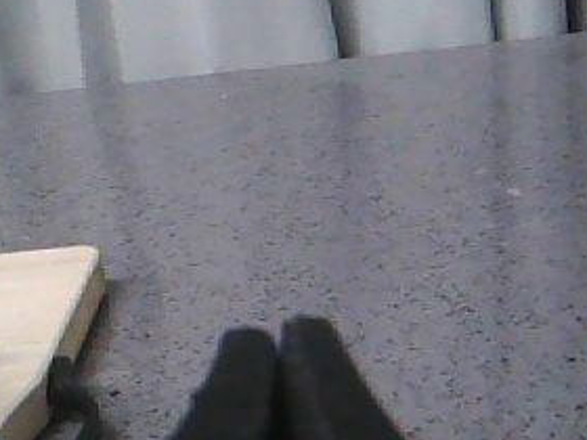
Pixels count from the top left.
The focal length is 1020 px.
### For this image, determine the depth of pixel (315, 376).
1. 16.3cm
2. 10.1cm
2.

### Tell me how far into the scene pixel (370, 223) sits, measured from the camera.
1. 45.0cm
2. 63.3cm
1.

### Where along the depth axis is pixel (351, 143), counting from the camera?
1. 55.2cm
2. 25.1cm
1.

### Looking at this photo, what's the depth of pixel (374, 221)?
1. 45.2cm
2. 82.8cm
1.

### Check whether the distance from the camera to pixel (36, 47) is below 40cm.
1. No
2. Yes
1.

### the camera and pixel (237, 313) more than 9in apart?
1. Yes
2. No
1.

